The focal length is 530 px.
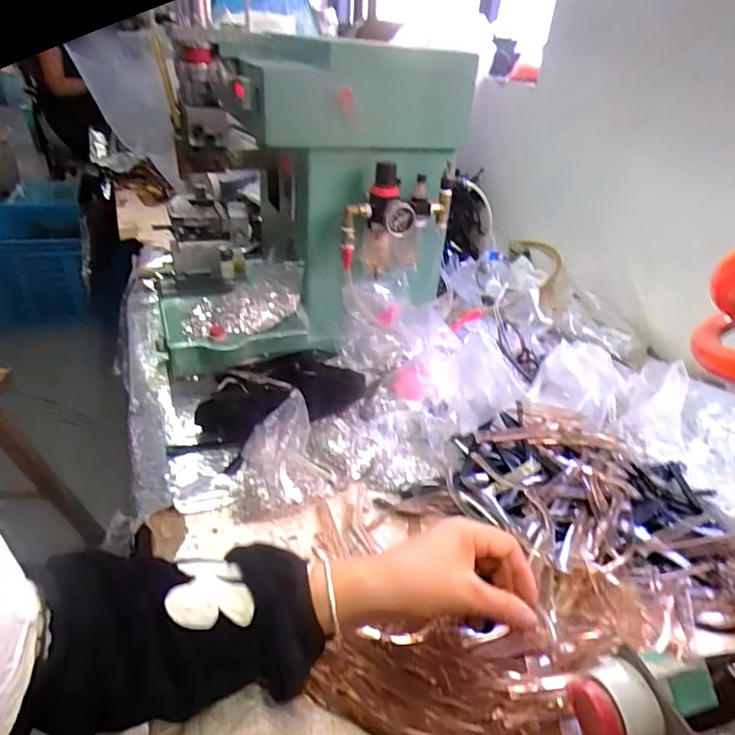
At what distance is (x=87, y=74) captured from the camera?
48.50 inches

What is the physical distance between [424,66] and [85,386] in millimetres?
1728

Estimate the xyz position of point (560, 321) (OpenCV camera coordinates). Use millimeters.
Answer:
(338, -81, 919)

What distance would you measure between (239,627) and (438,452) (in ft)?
1.113

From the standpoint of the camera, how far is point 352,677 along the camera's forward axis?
1.282 feet

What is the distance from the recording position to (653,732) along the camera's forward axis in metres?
0.158

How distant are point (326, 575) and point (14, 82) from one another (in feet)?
7.080

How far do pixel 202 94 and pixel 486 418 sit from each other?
515mm

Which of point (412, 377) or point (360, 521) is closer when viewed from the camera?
point (360, 521)

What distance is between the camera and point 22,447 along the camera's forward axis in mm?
1078

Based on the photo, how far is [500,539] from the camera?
0.411 m

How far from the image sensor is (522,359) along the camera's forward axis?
2.648ft

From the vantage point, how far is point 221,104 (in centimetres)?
64.8

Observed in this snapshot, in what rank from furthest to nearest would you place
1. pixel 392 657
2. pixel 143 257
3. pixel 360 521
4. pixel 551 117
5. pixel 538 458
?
pixel 551 117, pixel 143 257, pixel 538 458, pixel 360 521, pixel 392 657

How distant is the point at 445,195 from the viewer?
72.2 cm

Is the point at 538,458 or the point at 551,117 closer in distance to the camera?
the point at 538,458

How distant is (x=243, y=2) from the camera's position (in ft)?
2.454

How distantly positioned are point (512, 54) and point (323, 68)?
0.707 m

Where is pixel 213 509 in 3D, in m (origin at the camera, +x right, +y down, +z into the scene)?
(-0.164, 0.151, 0.561)

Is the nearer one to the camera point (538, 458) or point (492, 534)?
point (492, 534)

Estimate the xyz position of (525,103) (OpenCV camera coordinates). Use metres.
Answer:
(0.334, -0.558, 1.111)

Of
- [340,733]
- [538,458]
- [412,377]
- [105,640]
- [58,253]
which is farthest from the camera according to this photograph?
[58,253]

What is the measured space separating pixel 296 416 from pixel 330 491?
3.68 inches
